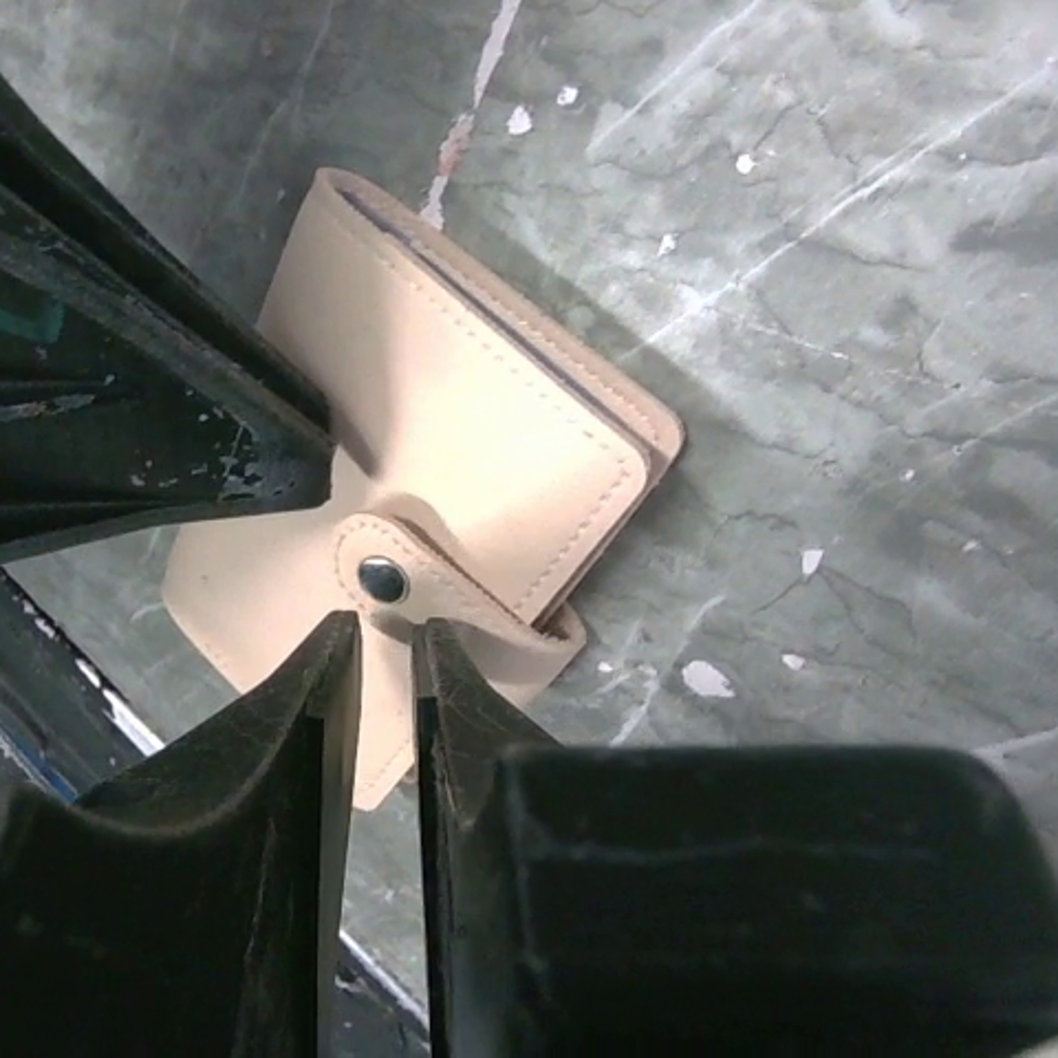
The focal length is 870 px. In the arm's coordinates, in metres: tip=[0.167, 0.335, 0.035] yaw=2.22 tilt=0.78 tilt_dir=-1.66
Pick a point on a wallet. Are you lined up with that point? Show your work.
Wallet: pixel (499, 452)
Going straight down, the gripper lands at: (417, 610)
Gap right in the image ≈ 0.014 m
Gap up in the image ≈ 0.031 m
Image right, in the arm's axes = (cos(yaw), sin(yaw)) = (cos(2.22), sin(2.22)) = (-0.605, 0.797)
Image up, in the arm's axes = (-sin(yaw), cos(yaw)) = (-0.797, -0.605)
Move = gap right × image right + gap up × image up = 0.014 × (-0.605, 0.797) + 0.031 × (-0.797, -0.605) = (-0.033, -0.008) m
Target = tip + move = (0.167, 0.335) + (-0.033, -0.008) = (0.134, 0.327) m
Length of the move = √((-0.033)² + (-0.008)²) = 0.034 m
Lined up (within 0.02 m)? 0.034 ≥ 0.02, so no
